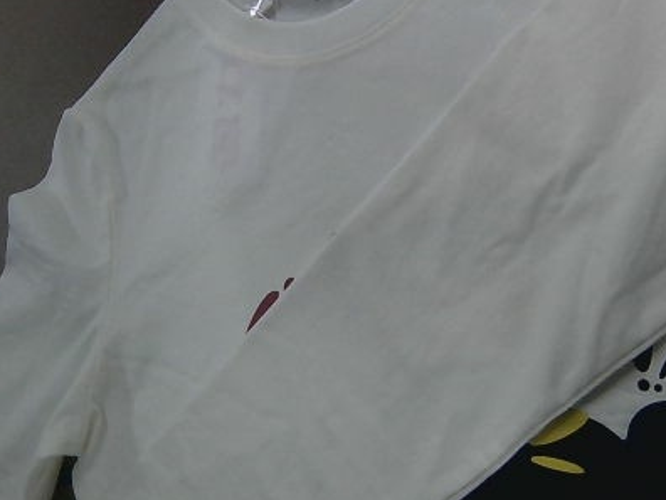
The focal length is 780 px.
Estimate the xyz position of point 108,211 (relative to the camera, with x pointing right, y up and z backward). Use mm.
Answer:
(-137, 24, -490)

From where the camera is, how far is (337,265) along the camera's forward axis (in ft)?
1.323

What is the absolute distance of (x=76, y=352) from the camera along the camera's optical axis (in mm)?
487

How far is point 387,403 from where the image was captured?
1.240ft

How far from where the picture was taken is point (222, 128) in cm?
45.5

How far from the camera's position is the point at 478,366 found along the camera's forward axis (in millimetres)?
356

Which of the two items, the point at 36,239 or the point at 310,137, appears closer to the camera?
the point at 310,137

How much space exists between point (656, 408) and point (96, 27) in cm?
41.2

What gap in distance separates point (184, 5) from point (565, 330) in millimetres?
306

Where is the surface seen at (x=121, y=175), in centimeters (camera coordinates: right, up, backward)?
(-12.9, 4.6, -48.9)

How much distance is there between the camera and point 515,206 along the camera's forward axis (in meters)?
0.357

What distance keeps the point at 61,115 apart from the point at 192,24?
0.377ft

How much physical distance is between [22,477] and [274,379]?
190mm

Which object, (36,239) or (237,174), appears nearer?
(237,174)

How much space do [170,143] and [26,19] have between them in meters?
0.173

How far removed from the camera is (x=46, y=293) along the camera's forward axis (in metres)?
0.507

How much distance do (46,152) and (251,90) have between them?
0.536 ft

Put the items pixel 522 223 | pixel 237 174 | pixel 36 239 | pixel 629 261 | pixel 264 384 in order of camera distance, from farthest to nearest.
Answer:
pixel 36 239, pixel 237 174, pixel 264 384, pixel 522 223, pixel 629 261

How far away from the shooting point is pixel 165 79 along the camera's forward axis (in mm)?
483

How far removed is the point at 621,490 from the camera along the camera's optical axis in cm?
32.0

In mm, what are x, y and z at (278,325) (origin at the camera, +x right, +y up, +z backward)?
(-28, -40, -417)

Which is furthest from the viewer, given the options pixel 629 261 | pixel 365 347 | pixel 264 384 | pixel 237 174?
pixel 237 174
